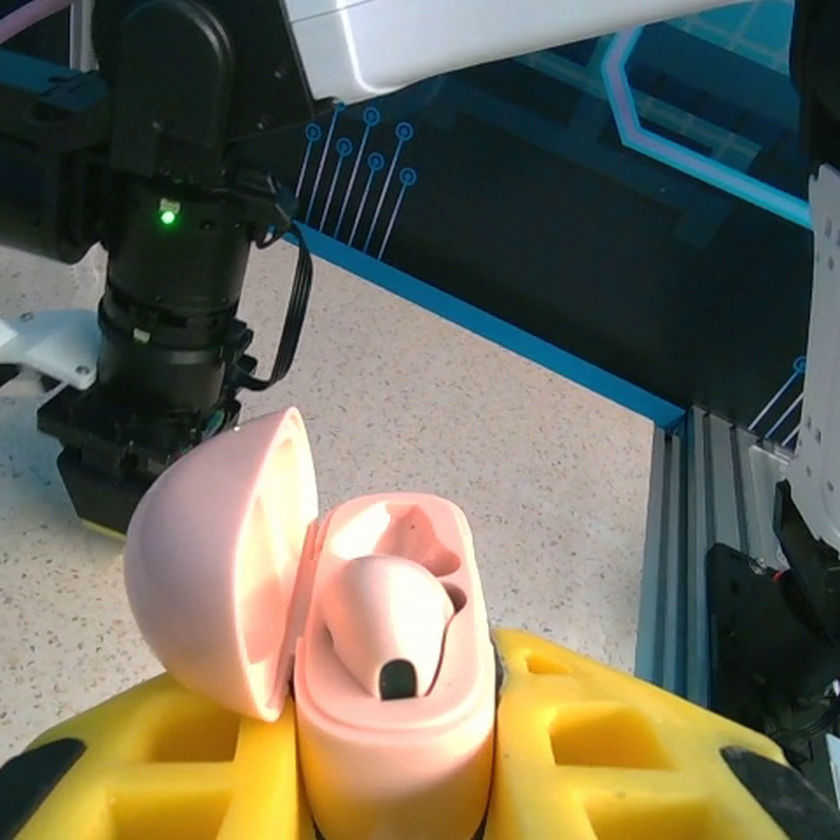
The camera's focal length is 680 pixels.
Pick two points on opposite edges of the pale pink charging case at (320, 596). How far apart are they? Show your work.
True size ≈ 4.4 cm
Endpoints: (186, 455), (489, 775)
Size in pixels = √((489 − 186)² + (775 − 455)²) = 441 px
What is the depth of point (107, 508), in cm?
32.6
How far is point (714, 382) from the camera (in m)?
0.684
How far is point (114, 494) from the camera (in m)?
0.319
